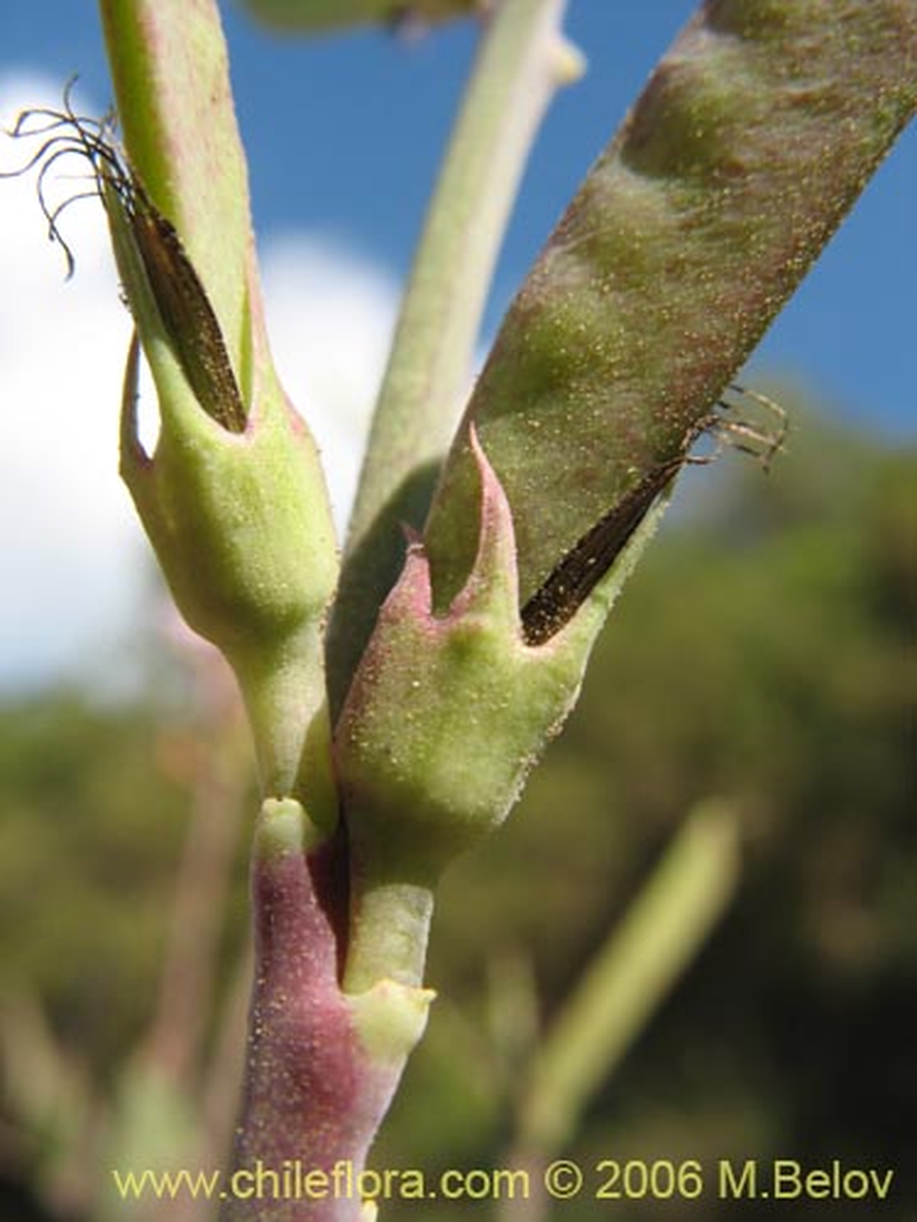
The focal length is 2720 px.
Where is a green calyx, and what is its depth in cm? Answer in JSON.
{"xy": [231, 507], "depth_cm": 5.7}
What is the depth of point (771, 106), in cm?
5.8
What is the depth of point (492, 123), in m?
0.071
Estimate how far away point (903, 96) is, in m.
0.057
